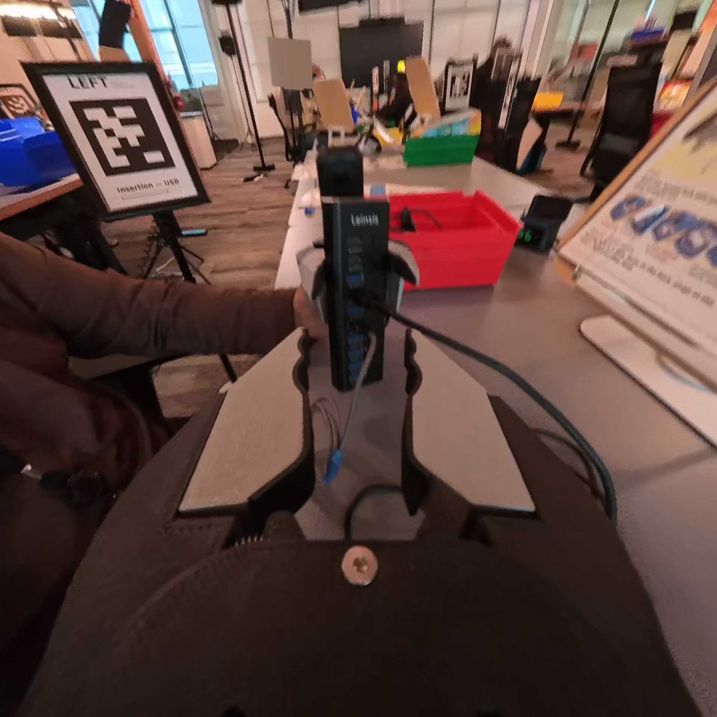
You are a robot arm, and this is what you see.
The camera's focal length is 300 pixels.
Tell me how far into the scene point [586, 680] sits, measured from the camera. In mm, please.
Its depth is about 39 mm.
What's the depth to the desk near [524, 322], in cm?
Roughly 44.0 cm.
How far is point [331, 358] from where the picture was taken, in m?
Approximately 0.274 m.
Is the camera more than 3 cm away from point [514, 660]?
yep
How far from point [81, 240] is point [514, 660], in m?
Around 2.475 m.
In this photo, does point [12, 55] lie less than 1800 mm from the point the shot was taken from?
nope
